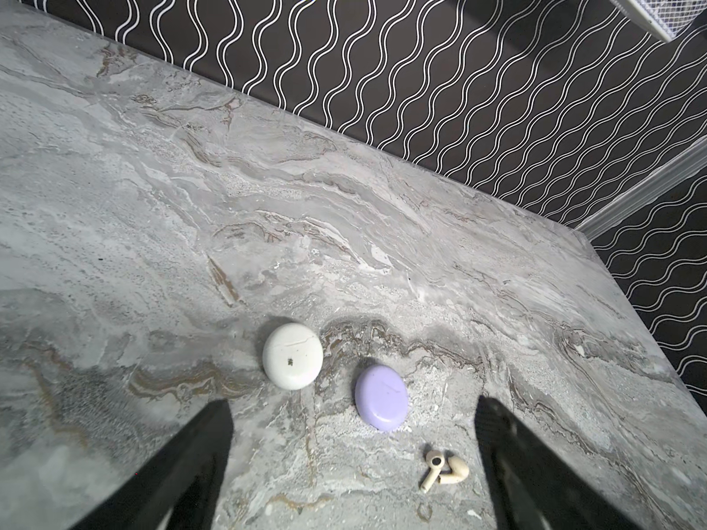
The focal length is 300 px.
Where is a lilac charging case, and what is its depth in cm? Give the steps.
Pixel: (379, 387)
Opposite edges: (355, 398), (408, 398)
Span in the image = 408 - 355 = 53 px
Physical span: about 4.8 cm
Depth = focal length * physical span / span in the image = 300 * 4.8 / 53 = 27.2 cm
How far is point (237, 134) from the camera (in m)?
0.381
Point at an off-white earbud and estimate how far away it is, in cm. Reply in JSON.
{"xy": [435, 459], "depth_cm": 25.5}
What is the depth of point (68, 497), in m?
0.161
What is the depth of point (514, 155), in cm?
61.6
